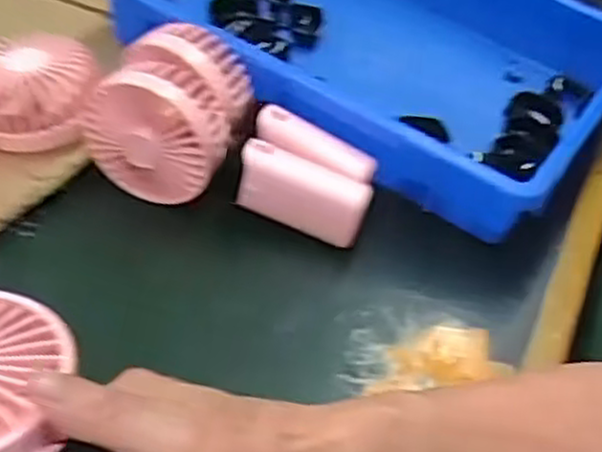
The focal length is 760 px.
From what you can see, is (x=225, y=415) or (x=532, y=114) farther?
(x=532, y=114)

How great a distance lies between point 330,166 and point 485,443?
0.208m

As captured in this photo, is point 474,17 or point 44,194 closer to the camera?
point 44,194

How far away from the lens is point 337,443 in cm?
30.0

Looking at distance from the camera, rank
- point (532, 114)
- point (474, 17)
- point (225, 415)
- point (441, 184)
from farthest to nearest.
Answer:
1. point (474, 17)
2. point (532, 114)
3. point (441, 184)
4. point (225, 415)

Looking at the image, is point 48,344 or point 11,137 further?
point 11,137

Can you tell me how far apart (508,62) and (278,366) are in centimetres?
34.0

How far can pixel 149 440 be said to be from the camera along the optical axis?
272 millimetres

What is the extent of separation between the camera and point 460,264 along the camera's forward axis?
0.481 meters

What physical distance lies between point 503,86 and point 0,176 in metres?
0.379

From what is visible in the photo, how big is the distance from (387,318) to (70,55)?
0.269 meters

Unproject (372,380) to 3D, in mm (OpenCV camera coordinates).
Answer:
(39, 84, 410)

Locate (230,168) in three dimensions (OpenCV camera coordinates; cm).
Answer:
(-4.7, -3.8, 50.3)

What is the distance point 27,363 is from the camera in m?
0.291

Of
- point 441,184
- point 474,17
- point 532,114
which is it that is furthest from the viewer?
point 474,17

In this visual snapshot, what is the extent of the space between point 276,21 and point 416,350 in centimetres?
31.2

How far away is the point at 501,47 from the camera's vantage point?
0.628 metres

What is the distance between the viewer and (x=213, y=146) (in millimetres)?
466

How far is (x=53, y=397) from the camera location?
26.5cm

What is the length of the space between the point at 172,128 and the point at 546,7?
32.7 cm

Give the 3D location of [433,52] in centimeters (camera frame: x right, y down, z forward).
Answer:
(10.8, -14.2, 61.8)

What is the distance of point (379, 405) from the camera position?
1.037ft

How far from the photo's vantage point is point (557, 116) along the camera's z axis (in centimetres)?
56.3
